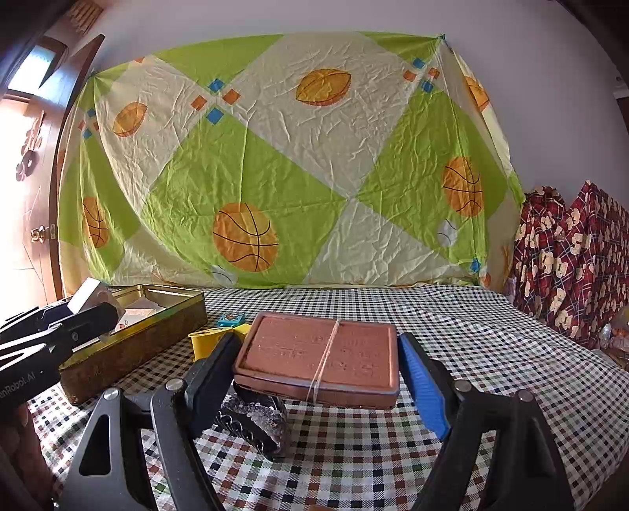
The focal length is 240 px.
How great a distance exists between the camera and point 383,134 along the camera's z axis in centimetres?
49.5

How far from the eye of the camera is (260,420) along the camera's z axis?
0.140m

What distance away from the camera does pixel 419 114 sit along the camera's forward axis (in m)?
0.485

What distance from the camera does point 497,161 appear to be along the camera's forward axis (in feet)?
1.697

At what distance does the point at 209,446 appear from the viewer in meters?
0.134

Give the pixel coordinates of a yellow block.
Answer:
(210, 340)

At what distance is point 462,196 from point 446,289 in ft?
0.796

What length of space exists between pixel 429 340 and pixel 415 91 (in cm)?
60.7

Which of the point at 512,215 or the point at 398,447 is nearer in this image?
the point at 398,447

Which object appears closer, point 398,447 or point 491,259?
point 398,447

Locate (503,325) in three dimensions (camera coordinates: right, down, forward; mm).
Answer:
(315, 93, 311)

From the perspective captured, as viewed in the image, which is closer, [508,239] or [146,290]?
[146,290]

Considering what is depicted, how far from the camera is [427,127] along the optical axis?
0.491 metres

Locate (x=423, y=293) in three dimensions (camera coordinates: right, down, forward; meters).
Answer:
(0.239, 0.051, 0.504)

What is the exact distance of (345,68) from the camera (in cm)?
46.0

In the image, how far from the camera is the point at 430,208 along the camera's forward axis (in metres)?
0.527

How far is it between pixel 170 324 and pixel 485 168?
798 millimetres

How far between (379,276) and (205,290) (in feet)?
1.398

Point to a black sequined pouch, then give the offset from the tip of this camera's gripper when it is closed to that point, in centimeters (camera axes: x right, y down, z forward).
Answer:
(254, 421), offset (-4.5, 6.8, 1.1)

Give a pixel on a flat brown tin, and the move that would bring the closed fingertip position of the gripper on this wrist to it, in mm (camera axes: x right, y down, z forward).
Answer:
(320,354), offset (0, 0, -27)
